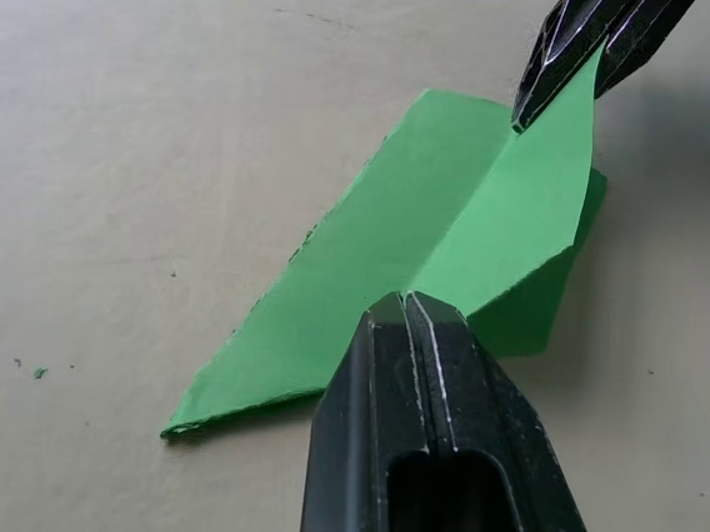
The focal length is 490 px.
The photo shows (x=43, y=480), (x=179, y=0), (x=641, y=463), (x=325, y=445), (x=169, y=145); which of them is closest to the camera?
(x=325, y=445)

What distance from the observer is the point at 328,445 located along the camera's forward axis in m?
0.061

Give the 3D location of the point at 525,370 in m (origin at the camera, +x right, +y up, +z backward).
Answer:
(0.044, -0.027, -0.125)

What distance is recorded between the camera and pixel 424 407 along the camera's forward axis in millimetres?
62

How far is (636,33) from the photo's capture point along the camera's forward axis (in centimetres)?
14.5

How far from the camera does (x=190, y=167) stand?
14.4 cm

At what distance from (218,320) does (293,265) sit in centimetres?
2.4

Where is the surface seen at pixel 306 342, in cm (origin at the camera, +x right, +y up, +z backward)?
(-1.1, -1.8, -11.8)

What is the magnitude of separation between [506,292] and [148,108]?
120 millimetres

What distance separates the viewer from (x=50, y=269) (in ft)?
0.393

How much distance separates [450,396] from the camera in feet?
0.205

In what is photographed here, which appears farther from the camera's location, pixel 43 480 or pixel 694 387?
pixel 694 387

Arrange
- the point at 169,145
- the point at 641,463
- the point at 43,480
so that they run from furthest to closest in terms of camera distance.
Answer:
1. the point at 169,145
2. the point at 641,463
3. the point at 43,480

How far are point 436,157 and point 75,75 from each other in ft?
0.381

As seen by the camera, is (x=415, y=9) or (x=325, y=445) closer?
(x=325, y=445)

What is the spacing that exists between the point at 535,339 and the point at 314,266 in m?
0.061

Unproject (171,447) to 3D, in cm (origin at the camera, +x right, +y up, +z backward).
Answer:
(-3.8, -3.8, -10.3)

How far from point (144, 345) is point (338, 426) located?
6.9 centimetres

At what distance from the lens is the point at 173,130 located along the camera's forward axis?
15.0 centimetres

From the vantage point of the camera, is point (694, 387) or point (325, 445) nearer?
point (325, 445)

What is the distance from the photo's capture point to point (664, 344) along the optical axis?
5.39 inches

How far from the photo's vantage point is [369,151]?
0.522 feet

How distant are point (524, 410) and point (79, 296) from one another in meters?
0.103
